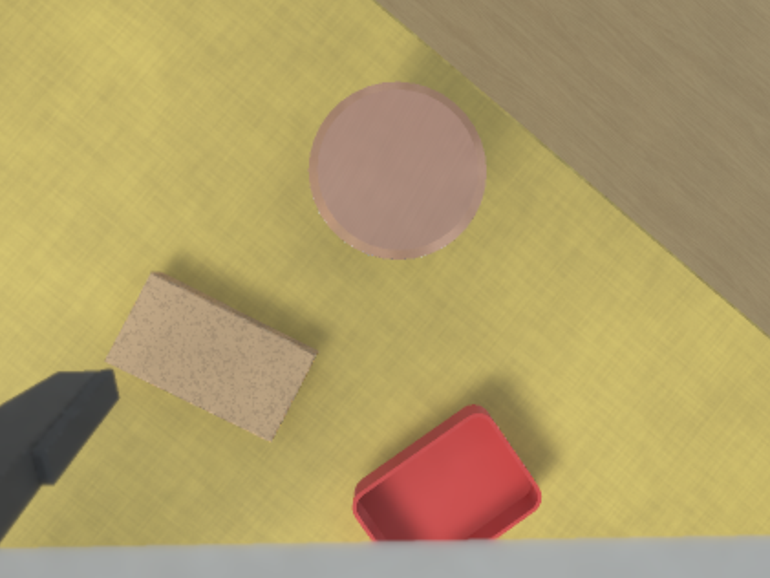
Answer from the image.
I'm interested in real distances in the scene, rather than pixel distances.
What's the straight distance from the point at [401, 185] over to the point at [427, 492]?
194 millimeters
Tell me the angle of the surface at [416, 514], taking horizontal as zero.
0 degrees
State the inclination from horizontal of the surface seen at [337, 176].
0 degrees
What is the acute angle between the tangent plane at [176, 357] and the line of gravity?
90 degrees
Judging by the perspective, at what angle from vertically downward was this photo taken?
3 degrees
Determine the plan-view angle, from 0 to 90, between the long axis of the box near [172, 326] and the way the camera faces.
66 degrees
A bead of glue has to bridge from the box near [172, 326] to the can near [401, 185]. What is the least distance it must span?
61 millimeters
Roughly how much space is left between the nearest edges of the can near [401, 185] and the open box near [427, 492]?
89 millimeters
